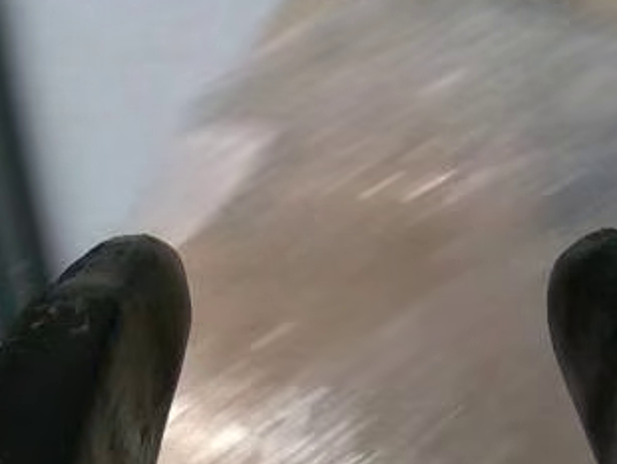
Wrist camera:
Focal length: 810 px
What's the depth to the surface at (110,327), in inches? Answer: About 2.9 in from the camera.
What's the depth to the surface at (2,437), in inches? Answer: About 2.5 in from the camera.
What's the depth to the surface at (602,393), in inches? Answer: About 3.5 in from the camera.
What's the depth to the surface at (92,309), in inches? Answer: About 3.0 in from the camera.
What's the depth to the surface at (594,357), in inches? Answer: About 3.5 in from the camera.
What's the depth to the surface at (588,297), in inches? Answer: About 3.6 in from the camera.
